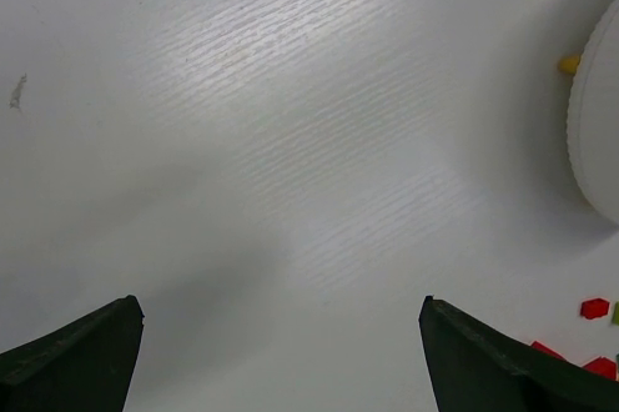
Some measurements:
> If you push the red lego brick near [597, 307] sideways from its left side, as seen from the camera, does it move toward the gripper or away from the gripper?
Away from the gripper.
> If a rail moved the gripper sideways until it reached the red lego brick near [597, 307], would it carry the gripper right or left in the camera image?
Right.
